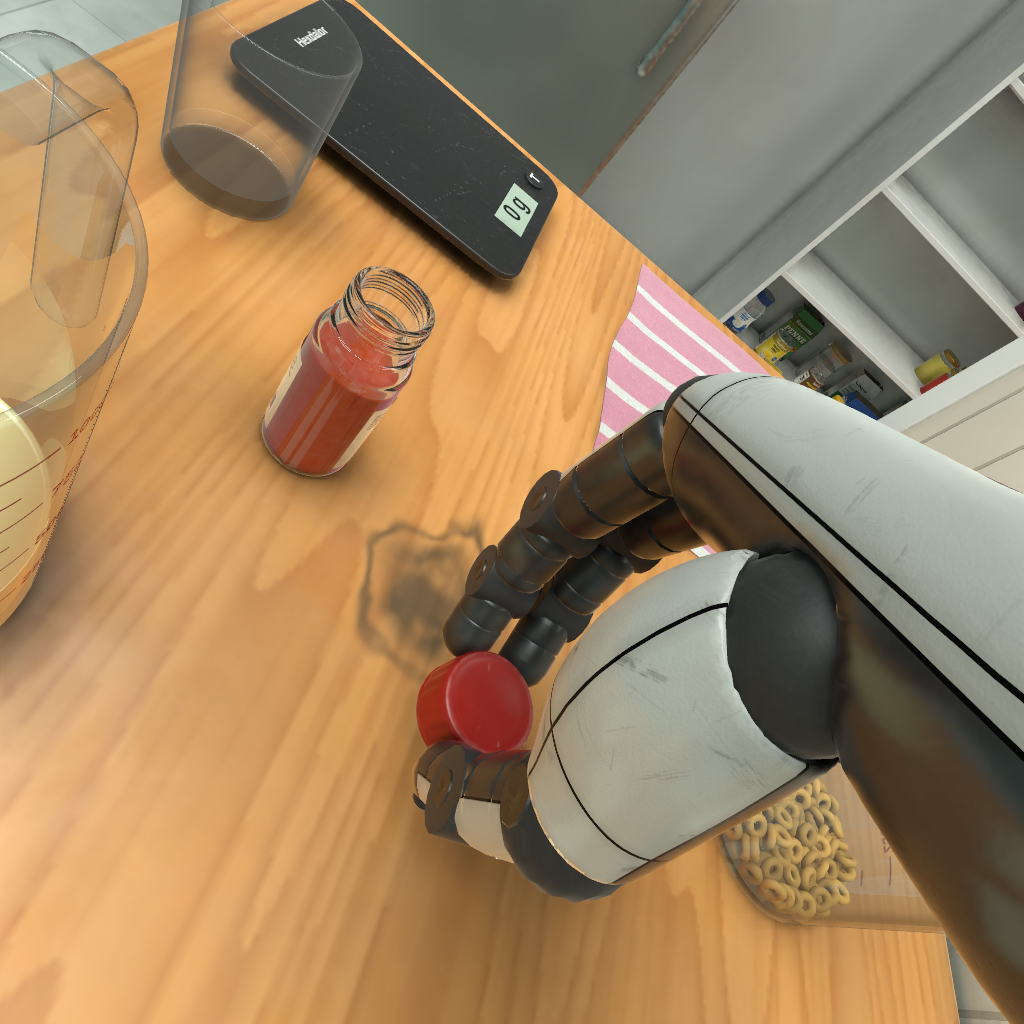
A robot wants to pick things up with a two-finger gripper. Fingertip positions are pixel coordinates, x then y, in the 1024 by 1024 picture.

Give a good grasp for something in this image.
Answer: [[286, 306], [427, 401]]

